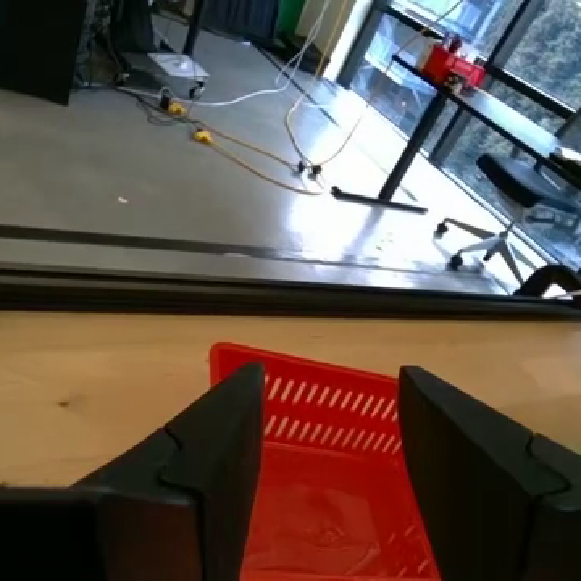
I need the gripper to get away from the red basket at 334,517. In the image, should it go down or up?
Up

which way from the red basket at 334,517 is the gripper in the image, left or right?
Left

